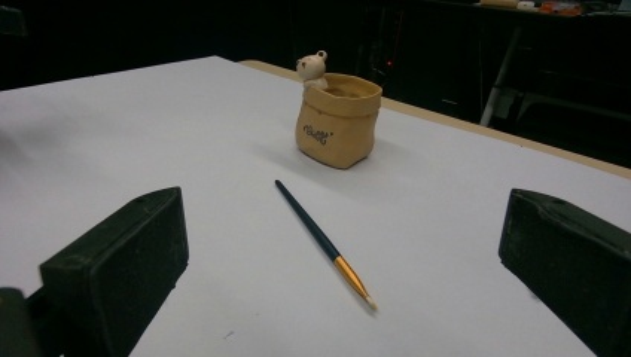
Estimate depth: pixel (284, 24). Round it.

156 centimeters

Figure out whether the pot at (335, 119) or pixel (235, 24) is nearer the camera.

the pot at (335, 119)

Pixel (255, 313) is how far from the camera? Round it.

19 centimeters

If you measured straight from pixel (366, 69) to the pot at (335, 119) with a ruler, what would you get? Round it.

178 centimeters

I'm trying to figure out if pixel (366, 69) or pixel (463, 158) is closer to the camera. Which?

pixel (463, 158)

